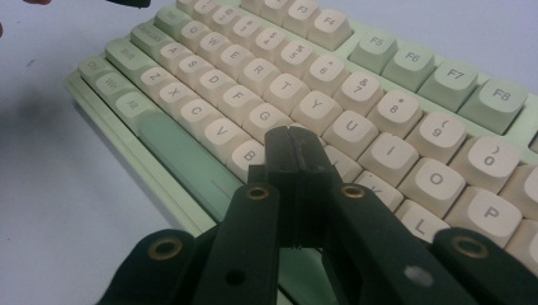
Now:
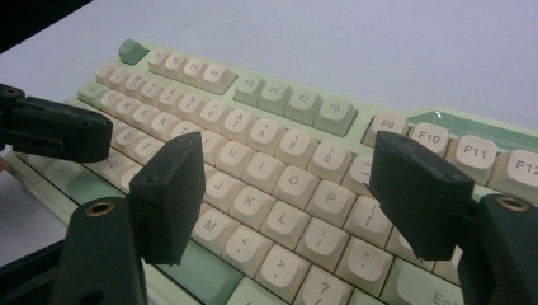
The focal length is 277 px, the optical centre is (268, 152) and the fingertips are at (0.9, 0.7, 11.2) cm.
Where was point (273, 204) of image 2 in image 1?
[399, 204]
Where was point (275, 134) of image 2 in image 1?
[413, 113]
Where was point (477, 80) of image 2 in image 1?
out of view
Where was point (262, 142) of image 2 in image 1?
[392, 121]
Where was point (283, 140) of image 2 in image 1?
[424, 123]
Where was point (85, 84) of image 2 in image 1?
[165, 9]
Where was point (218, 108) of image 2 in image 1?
[334, 66]
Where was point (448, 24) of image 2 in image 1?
out of view
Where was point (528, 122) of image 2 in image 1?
out of view
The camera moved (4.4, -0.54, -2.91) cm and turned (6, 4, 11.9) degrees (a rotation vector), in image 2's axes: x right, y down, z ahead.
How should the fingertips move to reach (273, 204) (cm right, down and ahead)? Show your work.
In image 1: (399, 204)
Lens distortion: small
Without the rotation = (399, 204) rotated by (-6, -4, -11.9) degrees = (389, 206)
Shift in x = 389 − 273 = 116 px
Pixels from centre = 389 − 268 = 121 px
Depth = (focal length × move right − pixels from centre × move ahead) ÷ shift = (277 × 4.4 − 121 × (-2.91)) ÷ 116 = (1218.8 − (-352.11)) ÷ 116 = 1570.91 ÷ 116 = 13.5 cm
Right of the camera = (x − centre x) × depth ÷ focal length = (273 − 268) × 13.5 ÷ 277 = 0.2 cm
Down from the camera = (y − centre y) × depth ÷ focal length = (204 − 152) × 13.5 ÷ 277 = 2.5 cm
Offset = (right, down, depth) − fingertips = (0.2, 2.5, 13.5) − (0.9, 0.7, 11.2) = (-0.7, 1.8, 2.3) cm
Between the fingers? no
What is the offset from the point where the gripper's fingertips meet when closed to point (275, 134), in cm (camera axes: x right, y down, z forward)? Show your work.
In image 1: (413, 113)
Lens distortion: small
Without the rotation = (413, 113) rotated by (-6, -4, -11.9) degrees = (380, 117)
Shift in x = 380 − 275 = 105 px
Pixels from centre = 380 − 268 = 112 px
Depth = (focal length × move right − pixels from centre × move ahead) ÷ shift = (277 × 4.4 − 112 × (-2.91)) ÷ 105 = (1218.8 − (-325.92)) ÷ 105 = 1544.72 ÷ 105 = 14.7 cm
Right of the camera = (x − centre x) × depth ÷ focal length = (275 − 268) × 14.7 ÷ 277 = 0.4 cm
Down from the camera = (y − centre y) × depth ÷ focal length = (134 − 152) × 14.7 ÷ 277 = -1.0 cm
Offset = (right, down, depth) − fingertips = (0.4, -1.0, 14.7) − (0.9, 0.7, 11.2) = (-0.5, -1.7, 3.5) cm
Between the fingers? no
